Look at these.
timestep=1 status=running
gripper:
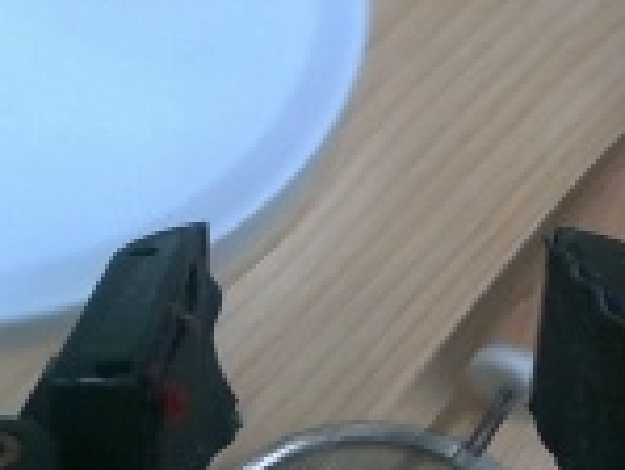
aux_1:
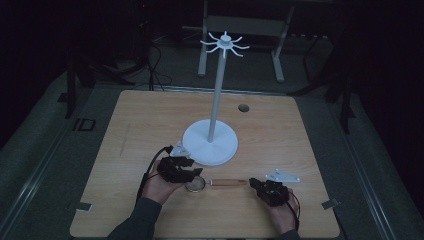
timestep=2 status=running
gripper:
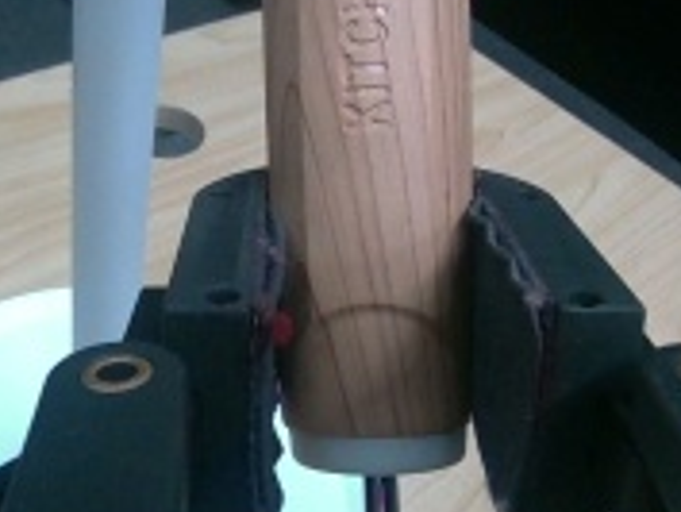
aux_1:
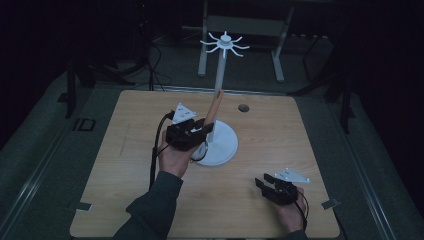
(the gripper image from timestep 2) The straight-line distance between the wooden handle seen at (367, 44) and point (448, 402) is 4.2 centimeters.
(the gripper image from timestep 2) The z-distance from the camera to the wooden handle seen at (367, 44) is 9.3 centimeters.
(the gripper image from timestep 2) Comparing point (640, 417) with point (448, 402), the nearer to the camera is point (640, 417).
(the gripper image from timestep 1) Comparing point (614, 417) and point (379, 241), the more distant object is point (379, 241).
